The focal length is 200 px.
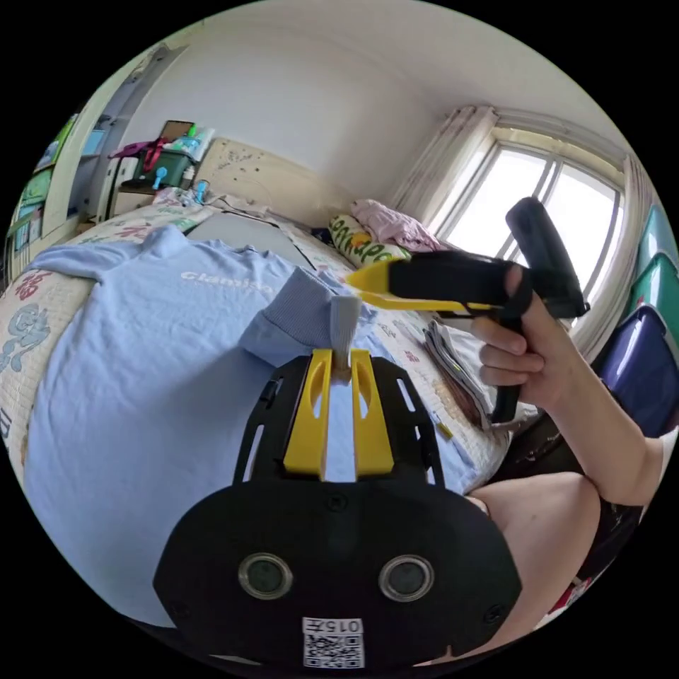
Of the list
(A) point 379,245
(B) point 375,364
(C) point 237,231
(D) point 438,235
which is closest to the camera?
(B) point 375,364

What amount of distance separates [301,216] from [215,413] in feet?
7.467

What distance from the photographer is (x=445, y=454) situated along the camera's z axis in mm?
290

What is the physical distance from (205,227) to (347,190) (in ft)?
6.188

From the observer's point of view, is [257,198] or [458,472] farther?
[257,198]

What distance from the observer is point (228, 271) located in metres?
0.396

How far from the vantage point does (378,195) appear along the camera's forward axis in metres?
2.013

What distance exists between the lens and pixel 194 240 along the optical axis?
44.3 centimetres

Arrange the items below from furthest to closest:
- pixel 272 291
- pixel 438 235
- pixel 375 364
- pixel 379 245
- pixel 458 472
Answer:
pixel 438 235 > pixel 379 245 > pixel 272 291 > pixel 458 472 > pixel 375 364

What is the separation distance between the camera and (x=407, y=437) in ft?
0.228

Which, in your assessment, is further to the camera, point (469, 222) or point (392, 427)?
point (469, 222)

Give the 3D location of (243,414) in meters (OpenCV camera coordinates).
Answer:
(-0.105, 0.072, 0.187)

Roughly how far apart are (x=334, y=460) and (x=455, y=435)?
314mm

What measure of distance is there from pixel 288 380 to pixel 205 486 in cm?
13.4

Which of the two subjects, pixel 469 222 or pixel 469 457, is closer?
pixel 469 457

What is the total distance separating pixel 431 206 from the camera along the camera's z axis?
1.496 meters

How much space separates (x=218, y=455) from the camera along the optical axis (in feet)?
0.469

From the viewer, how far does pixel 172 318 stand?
0.225m

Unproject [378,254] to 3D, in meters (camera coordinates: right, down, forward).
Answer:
(0.231, -0.619, 1.250)

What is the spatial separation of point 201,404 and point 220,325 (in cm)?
14.2

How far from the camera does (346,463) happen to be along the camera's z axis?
201 millimetres

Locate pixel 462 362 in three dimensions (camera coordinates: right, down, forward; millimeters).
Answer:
(383, 52, 572)

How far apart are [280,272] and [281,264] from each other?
0.073 meters
